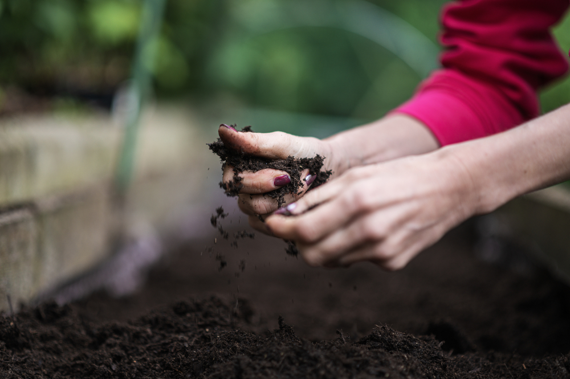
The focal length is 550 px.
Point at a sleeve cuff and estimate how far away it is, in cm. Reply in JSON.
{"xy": [460, 108], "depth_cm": 43.1}
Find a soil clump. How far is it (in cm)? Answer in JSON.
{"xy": [267, 163], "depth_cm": 35.0}
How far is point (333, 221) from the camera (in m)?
0.281
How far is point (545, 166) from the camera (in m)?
0.307
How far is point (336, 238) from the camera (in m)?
0.285
